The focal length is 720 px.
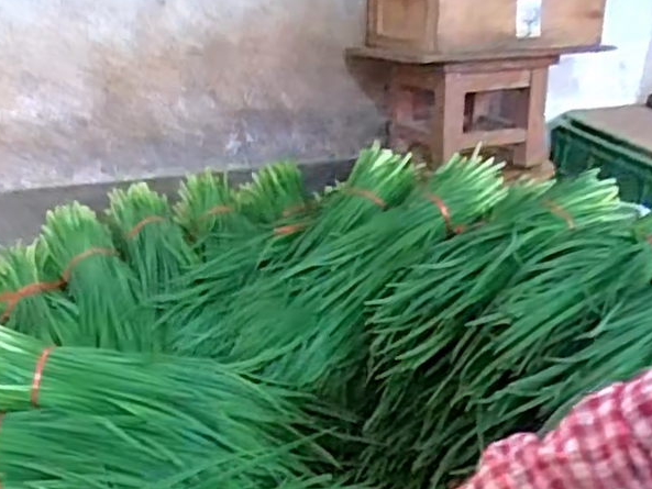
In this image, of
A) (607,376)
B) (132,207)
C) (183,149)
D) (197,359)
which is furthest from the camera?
(183,149)

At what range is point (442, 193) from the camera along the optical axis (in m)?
1.061

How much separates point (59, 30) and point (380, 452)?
991 mm

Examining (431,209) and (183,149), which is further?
(183,149)

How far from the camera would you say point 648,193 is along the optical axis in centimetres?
135.2

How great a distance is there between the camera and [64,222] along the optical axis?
1.103m

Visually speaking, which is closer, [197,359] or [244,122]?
[197,359]

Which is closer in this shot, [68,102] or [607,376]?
[607,376]

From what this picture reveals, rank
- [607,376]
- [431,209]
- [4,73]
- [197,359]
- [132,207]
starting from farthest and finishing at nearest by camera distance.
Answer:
[4,73]
[132,207]
[431,209]
[197,359]
[607,376]

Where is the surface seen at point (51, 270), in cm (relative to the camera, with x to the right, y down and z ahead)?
(-41.6, 4.0, 107.6)

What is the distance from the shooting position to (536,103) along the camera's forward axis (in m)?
1.377

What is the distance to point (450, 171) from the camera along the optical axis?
107.3 centimetres

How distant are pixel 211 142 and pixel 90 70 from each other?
278mm

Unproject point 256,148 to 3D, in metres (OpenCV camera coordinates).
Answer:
(-0.149, -0.206, 1.552)

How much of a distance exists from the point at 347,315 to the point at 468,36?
60.5 centimetres

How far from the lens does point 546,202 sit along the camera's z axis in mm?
1011

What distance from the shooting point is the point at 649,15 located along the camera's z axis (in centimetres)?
162.1

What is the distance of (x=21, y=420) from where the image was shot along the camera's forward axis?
0.836m

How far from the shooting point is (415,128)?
149.5 centimetres

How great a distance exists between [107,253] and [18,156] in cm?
46.9

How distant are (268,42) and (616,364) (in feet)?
2.984

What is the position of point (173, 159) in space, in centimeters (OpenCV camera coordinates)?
(-32.1, -17.8, 150.5)

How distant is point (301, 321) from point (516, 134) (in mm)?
689
